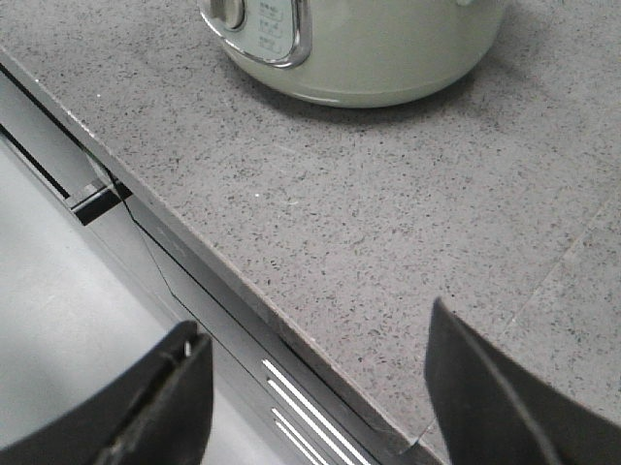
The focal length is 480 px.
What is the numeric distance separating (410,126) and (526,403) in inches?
12.64

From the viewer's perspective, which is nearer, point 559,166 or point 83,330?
point 559,166

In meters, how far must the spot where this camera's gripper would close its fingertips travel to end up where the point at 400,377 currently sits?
0.17

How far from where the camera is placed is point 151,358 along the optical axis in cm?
9.3

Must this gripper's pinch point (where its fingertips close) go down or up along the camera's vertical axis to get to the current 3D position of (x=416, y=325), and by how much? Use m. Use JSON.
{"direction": "down", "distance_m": 0.030}

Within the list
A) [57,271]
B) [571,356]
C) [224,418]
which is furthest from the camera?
[57,271]

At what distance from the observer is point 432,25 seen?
304mm

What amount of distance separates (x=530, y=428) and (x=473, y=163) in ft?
1.02

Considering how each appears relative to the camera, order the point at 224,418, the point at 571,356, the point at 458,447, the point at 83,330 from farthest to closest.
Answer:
1. the point at 83,330
2. the point at 224,418
3. the point at 571,356
4. the point at 458,447

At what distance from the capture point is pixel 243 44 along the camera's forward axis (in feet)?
1.08

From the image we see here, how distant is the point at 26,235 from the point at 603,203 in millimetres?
1384

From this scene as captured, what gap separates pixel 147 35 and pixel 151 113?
99mm

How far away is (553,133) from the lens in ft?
1.23

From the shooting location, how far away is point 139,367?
89 millimetres

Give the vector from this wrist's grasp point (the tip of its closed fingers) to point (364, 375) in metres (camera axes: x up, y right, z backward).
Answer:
(-0.054, 0.029, -0.152)

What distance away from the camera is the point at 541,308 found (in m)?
0.29

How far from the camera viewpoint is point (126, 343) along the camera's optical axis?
1162mm

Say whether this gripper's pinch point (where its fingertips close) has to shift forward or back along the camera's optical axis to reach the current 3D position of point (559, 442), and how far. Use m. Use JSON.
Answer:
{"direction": "back", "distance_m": 0.053}

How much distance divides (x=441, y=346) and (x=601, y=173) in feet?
1.04

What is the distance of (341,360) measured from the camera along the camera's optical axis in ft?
0.89

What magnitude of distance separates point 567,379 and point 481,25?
232 millimetres

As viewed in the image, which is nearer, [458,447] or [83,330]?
[458,447]

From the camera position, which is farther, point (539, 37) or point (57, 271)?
point (57, 271)

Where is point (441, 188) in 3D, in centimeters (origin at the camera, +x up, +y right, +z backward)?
(2.4, 9.6, -34.2)

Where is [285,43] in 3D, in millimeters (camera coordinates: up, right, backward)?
(115, -14, -310)

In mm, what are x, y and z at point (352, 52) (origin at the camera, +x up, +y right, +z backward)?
(110, 30, -313)

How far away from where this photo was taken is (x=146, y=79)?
39.6 cm
